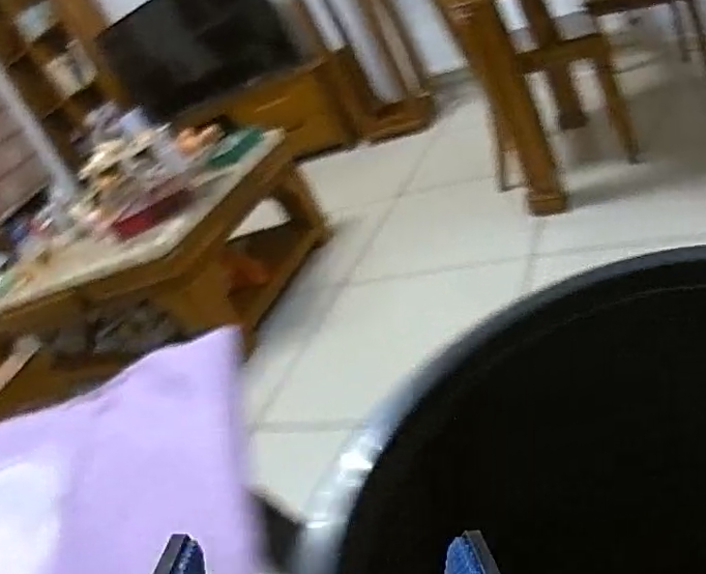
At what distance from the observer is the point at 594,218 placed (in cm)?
179.1

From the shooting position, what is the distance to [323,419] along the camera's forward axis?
151.0 cm

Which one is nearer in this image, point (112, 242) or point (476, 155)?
point (112, 242)

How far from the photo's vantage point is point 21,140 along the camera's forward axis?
389.2 cm

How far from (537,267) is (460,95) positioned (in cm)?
185.3

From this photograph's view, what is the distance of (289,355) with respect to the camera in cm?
182.6

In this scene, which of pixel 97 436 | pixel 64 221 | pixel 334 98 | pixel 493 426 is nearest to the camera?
pixel 493 426

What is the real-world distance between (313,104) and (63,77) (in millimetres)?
1782

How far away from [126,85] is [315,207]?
79.56 inches

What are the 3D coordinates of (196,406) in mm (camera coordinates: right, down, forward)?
(-89, 67, 354)

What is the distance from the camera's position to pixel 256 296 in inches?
79.55

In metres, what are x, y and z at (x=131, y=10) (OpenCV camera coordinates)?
(-1.238, -1.659, 3.354)

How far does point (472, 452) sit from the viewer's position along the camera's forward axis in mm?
271

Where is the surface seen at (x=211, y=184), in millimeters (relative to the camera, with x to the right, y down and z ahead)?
(-444, -334, 2004)

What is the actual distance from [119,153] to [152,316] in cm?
69.0

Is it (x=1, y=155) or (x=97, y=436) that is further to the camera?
(x=1, y=155)

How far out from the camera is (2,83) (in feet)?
12.551

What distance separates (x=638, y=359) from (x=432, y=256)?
67.16 inches

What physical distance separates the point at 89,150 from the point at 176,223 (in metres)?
2.676

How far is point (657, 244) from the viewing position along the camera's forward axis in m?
1.560

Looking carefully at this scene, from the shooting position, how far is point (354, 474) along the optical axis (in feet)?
0.796

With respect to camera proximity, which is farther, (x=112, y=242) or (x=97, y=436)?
(x=112, y=242)

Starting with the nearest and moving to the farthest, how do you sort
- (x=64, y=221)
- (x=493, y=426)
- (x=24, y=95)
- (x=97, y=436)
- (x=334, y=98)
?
1. (x=493, y=426)
2. (x=97, y=436)
3. (x=64, y=221)
4. (x=334, y=98)
5. (x=24, y=95)
